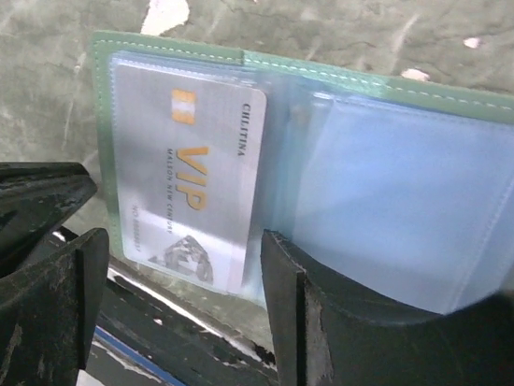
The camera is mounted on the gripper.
- Please report the distance between the fingertips and the pale grey VIP card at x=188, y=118. In mm, please.
- About 45 mm
